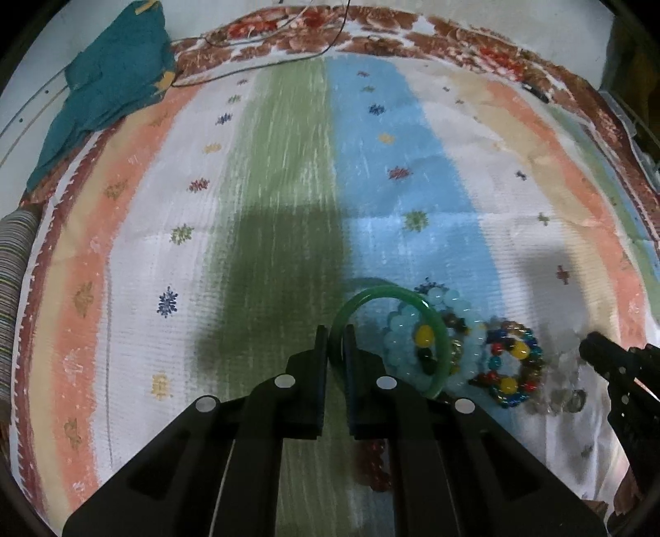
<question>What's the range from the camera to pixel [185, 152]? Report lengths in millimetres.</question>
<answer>228</answer>
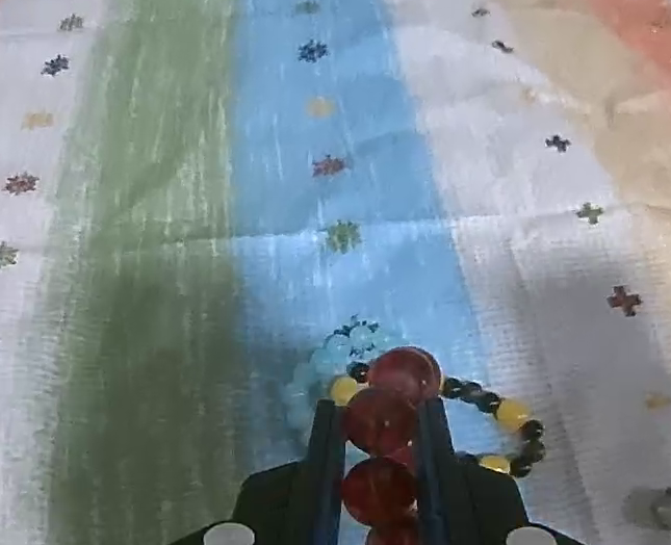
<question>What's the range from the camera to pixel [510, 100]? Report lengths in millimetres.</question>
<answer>411</answer>
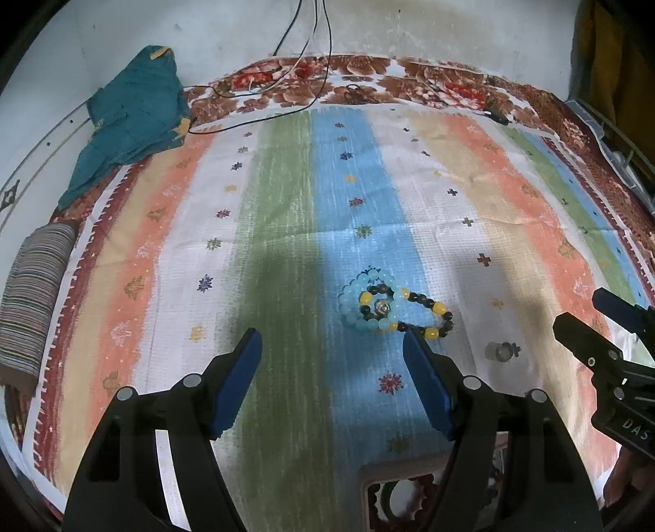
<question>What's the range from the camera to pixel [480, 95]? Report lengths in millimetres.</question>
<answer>560</answer>
